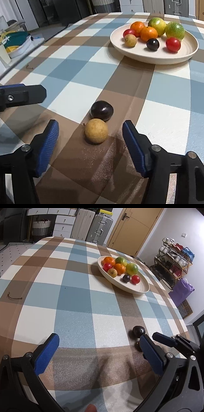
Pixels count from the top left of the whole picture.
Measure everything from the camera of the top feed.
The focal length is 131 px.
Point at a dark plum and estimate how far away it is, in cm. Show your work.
Position in the image: (101, 110)
Opposite edges: (90, 108), (113, 113)
Apparent span = sqrt((113 - 90)**2 + (113 - 108)**2) = 24 px
True span ~ 2.8 cm
Distance from the camera = focal length * true span / apparent span = 131 * 2.8 / 24 = 15.3 cm
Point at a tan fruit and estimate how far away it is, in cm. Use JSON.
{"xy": [96, 131], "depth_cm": 12.7}
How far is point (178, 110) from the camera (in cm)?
13.9
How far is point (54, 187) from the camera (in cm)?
10.8
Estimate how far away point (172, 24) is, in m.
0.222
